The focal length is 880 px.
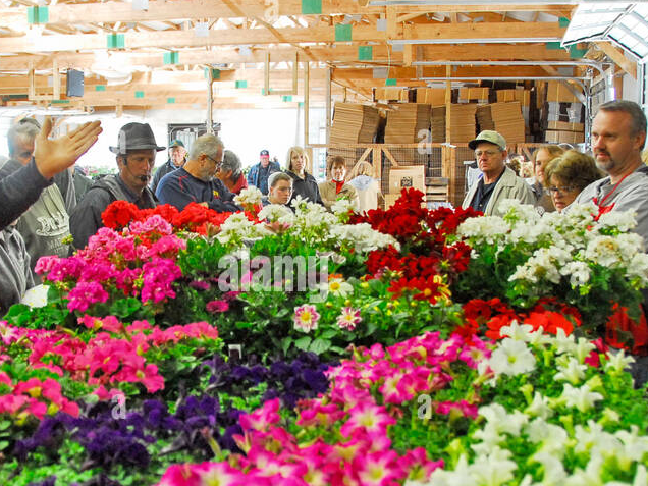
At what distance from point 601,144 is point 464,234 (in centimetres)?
83

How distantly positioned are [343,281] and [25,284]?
2031 millimetres

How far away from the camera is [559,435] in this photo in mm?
1248

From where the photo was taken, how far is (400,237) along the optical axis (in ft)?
10.3

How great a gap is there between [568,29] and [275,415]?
909 centimetres

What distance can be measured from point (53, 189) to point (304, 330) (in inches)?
117

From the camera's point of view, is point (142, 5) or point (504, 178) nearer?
point (504, 178)

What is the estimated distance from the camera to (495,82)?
1756 cm

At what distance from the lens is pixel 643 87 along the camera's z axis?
11040 mm

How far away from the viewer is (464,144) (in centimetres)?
1357

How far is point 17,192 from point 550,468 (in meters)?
1.72

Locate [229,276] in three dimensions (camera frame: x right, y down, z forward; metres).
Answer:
(-0.28, 0.10, 2.56)

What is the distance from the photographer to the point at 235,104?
23627 mm

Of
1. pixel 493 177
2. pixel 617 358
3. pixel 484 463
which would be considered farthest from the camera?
pixel 493 177

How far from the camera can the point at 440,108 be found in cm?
1438

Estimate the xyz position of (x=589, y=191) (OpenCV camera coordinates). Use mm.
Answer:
(1155, -219, 3962)

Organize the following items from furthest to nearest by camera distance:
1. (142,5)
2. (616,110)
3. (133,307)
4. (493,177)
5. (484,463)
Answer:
(142,5)
(493,177)
(616,110)
(133,307)
(484,463)

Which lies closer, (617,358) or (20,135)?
(617,358)

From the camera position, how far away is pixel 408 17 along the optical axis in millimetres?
11799

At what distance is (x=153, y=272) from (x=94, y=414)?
957 millimetres

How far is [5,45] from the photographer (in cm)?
1383

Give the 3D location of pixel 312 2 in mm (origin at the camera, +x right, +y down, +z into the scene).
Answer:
(-132, -2444, 9292)

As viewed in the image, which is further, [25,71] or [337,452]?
[25,71]
